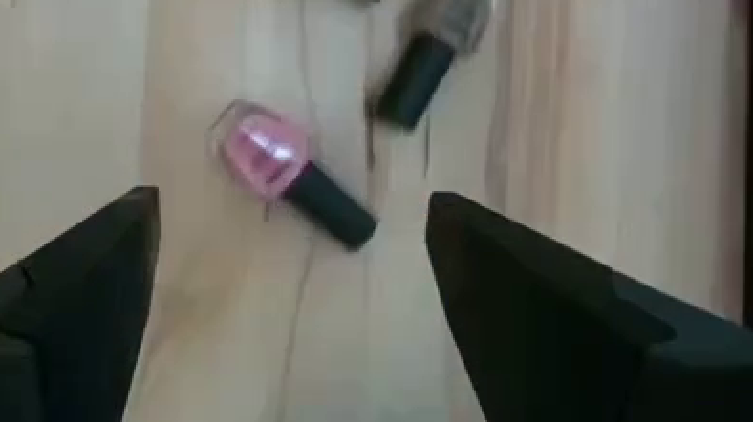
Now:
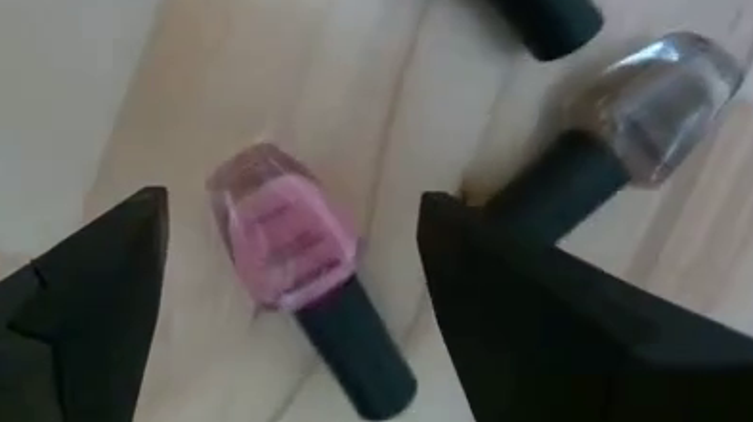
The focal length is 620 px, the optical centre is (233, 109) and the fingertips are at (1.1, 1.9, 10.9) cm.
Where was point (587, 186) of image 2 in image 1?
[433, 67]
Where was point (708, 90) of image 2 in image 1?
out of view
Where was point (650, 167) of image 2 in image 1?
[465, 43]
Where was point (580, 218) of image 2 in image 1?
[434, 89]
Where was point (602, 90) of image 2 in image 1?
[424, 7]
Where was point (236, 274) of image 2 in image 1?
[237, 184]
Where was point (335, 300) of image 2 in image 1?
[304, 179]
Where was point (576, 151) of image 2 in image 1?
[421, 48]
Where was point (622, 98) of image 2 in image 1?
[436, 8]
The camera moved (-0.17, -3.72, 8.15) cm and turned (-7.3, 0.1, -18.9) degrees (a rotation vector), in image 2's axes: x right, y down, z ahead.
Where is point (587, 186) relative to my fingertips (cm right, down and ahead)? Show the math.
Match in image 1: (433, 67)
Lens distortion: small
Without the rotation = (433, 67) rotated by (7.3, -0.1, 18.9) degrees = (450, 56)
Parallax in x = 450 − 587 = -137 px
Pixels from centre = 450 − 233 = 217 px
Depth = (focal length × move right − pixels from centre × move ahead) / parallax = (620 × (-0.17) − 217 × 8.15) / (-137) = (-105.4 − 1768.55) / (-137) = -1873.95 / (-137) = 13.7 cm
Right of the camera = (x − centre x) × depth / focal length = (587 − 233) × 13.7 / 620 = 7.8 cm
Down from the camera = (y − centre y) × depth / focal length = (186 − 109) × 13.7 / 620 = 1.7 cm
Offset = (right, down, depth) − fingertips = (7.8, 1.7, 13.7) − (1.1, 1.9, 10.9) = (6.7, -0.2, 2.8) cm
Would closing now pinch that exact spot? no
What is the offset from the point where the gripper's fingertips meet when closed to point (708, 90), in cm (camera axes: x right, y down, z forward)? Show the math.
Match in image 1: out of view, so can't triangulate
Estimated depth ≈ 13.8 cm
Right of the camera = (x − centre x) × depth / focal length = (708 − 233) × 13.8 / 620 = 10.6 cm
Down from the camera = (y − centre y) × depth / focal length = (90 − 109) × 13.8 / 620 = -0.4 cm
Offset = (right, down, depth) − fingertips = (10.6, -0.4, 13.8) − (1.1, 1.9, 10.9) = (9.5, -2.3, 2.9) cm
Would closing now pinch that exact spot? no
